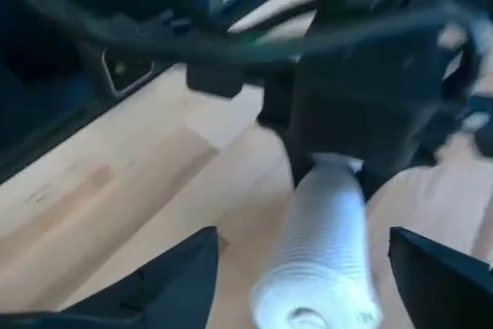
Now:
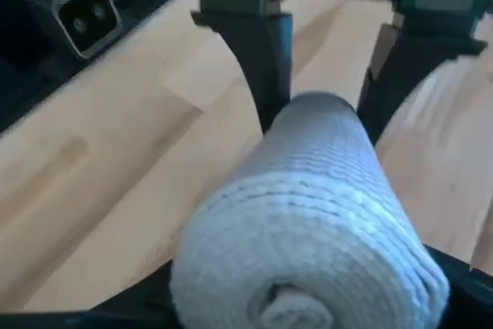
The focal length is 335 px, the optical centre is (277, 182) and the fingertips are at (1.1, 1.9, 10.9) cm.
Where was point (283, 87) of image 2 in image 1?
[308, 152]
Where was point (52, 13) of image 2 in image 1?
[100, 59]
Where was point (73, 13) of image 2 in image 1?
[116, 58]
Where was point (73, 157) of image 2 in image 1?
[102, 182]
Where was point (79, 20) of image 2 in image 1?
[120, 63]
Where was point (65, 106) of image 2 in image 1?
[96, 137]
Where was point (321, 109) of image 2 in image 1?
[334, 187]
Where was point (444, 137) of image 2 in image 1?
[430, 191]
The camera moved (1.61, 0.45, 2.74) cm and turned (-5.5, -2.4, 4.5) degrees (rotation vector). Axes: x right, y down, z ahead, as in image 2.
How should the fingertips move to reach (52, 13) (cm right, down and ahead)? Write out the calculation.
Same point in image 1: (100, 59)
Lens distortion: small
Without the rotation = (100, 59) rotated by (5.5, 2.4, -4.5) degrees = (101, 39)
Parallax in x = 101 − 52 = 49 px
Pixels from centre = 101 − 277 = -176 px
Depth = (focal length × move right − pixels from centre × move ahead) / parallax = (335 × 1.61 − (-176) × 2.74) / 49 = (539.35 − (-482.24)) / 49 = 1021.59 / 49 = 20.8 cm
Right of the camera ≈ -14.2 cm
Down from the camera ≈ -10.6 cm
Offset = (right, down, depth) − fingertips = (-14.2, -10.6, 20.8) − (1.1, 1.9, 10.9) = (-15.3, -12.5, 9.9) cm
Is that point where the fingertips would close? no
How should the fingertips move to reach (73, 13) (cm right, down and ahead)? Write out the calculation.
Same point in image 1: (116, 58)
Lens distortion: small
Without the rotation = (116, 58) rotated by (5.5, 2.4, -4.5) degrees = (116, 36)
Parallax in x = 116 − 73 = 43 px
Pixels from centre = 116 − 277 = -161 px
Depth = (focal length × move right − pixels from centre × move ahead) / parallax = (335 × 1.61 − (-161) × 2.74) / 43 = (539.35 − (-441.14)) / 43 = 980.49 / 43 = 22.8 cm
Right of the camera ≈ -14.1 cm
Down from the camera ≈ -11.7 cm
Offset = (right, down, depth) − fingertips = (-14.1, -11.7, 22.8) − (1.1, 1.9, 10.9) = (-15.2, -13.6, 11.9) cm
Is that point where the fingertips would close? no
